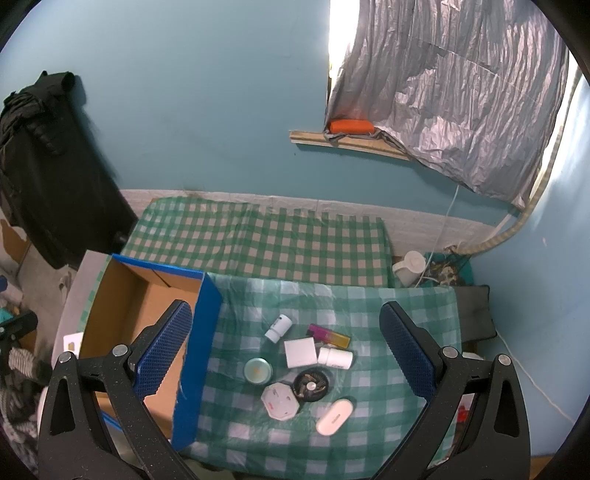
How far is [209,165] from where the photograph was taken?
0.87 metres

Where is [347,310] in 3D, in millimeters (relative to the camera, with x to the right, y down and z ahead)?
(119, 139, 415)

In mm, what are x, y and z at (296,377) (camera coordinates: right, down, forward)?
(17, 229, 328)

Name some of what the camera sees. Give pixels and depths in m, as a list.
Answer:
- white bottle [278,328]: 0.375 m
- white oval case [334,416]: 0.281 m
- white tube [335,357]: 0.338 m
- teal round tin [257,370]: 0.301 m
- white octagonal case [279,401]: 0.305 m
- pink-yellow lighter [329,335]: 0.381 m

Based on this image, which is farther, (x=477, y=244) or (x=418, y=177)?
(x=477, y=244)

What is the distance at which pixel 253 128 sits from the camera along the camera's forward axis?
707 mm

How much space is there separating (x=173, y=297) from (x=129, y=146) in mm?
812

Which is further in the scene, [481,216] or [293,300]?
[481,216]

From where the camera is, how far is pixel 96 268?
463mm

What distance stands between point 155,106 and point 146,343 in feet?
2.91

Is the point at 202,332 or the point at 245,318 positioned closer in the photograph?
the point at 202,332

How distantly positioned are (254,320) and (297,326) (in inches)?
3.17

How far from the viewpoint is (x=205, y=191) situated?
1.01 meters

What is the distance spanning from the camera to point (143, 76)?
52.3 cm

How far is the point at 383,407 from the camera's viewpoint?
0.30m

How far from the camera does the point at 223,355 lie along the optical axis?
36.7cm

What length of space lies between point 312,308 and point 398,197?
67.0 cm

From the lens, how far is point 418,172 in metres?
0.73
